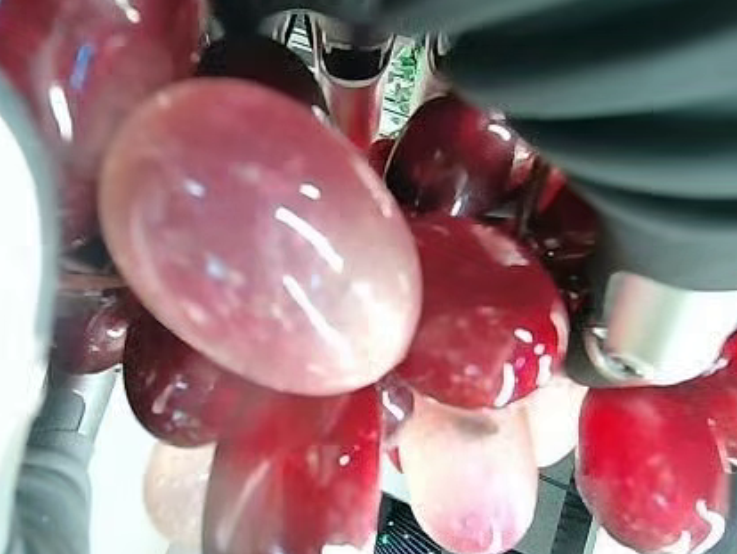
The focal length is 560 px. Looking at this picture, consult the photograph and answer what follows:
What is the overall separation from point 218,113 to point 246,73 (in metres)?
0.020

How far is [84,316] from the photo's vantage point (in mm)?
93

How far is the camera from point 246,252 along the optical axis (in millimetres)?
59

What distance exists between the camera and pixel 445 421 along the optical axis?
112 millimetres

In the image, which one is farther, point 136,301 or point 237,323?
point 136,301

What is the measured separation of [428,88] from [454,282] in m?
0.054

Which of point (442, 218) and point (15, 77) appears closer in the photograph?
point (15, 77)

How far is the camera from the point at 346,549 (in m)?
0.071

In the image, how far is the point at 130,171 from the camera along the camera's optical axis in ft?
0.202

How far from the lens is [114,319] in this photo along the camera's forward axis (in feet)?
0.308

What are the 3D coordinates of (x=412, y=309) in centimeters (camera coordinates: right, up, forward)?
(0.5, -0.4, 7.1)

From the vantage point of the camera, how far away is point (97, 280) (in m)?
0.080

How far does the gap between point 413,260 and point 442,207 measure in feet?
0.111

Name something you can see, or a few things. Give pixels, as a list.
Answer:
- grapes [278,260]

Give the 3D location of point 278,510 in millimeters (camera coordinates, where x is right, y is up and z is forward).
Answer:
(-12, -31, 71)

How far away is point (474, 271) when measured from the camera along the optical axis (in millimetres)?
84

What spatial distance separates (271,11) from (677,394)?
0.090m
